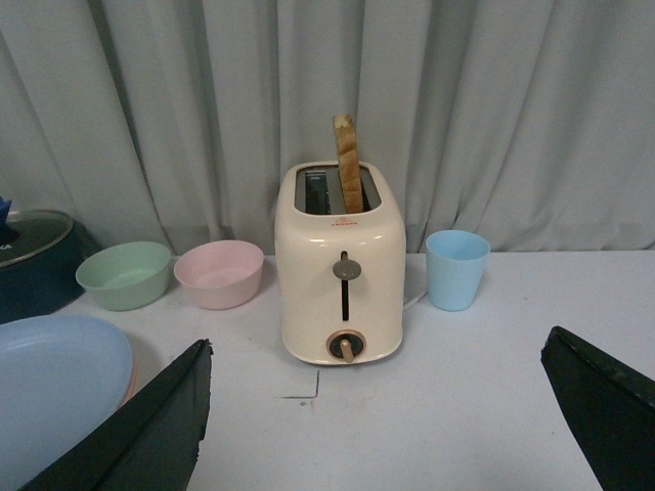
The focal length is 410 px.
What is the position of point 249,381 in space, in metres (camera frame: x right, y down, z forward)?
(-0.081, 0.135, 0.419)

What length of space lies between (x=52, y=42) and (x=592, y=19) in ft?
1.978

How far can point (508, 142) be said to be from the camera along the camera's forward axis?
1.682 ft

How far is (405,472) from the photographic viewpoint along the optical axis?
33.3 centimetres

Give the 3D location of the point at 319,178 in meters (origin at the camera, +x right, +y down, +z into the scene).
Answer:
(-0.010, -0.089, 0.506)

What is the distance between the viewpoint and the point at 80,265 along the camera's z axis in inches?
22.14

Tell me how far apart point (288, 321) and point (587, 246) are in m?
0.504

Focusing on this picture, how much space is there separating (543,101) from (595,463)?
513 millimetres

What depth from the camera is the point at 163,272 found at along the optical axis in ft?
1.769

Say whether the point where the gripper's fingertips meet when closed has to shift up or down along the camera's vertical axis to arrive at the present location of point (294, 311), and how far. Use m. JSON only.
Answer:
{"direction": "down", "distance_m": 0.037}

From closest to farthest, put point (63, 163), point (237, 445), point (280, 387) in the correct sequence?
point (237, 445), point (280, 387), point (63, 163)

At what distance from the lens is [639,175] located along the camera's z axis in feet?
1.804

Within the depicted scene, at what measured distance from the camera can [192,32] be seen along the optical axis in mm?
456

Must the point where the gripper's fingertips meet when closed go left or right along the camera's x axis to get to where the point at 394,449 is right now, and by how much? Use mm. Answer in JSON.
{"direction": "right", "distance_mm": 50}

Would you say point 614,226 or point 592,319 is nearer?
point 592,319

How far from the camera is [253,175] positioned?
54.0 centimetres

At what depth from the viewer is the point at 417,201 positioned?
0.572 metres

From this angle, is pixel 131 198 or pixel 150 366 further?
pixel 131 198

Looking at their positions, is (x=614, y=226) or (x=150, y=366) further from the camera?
(x=614, y=226)

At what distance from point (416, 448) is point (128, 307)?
390 millimetres

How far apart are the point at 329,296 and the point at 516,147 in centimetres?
33.4

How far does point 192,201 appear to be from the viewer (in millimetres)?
578

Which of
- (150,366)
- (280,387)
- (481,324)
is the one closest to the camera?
(280,387)

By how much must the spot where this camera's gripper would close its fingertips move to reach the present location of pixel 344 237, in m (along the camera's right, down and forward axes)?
(0.007, -0.034, 0.261)

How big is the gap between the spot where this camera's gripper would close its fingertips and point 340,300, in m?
0.279

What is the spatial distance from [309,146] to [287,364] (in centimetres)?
27.4

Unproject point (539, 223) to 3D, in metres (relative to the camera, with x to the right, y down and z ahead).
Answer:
(0.311, -0.040, 0.595)
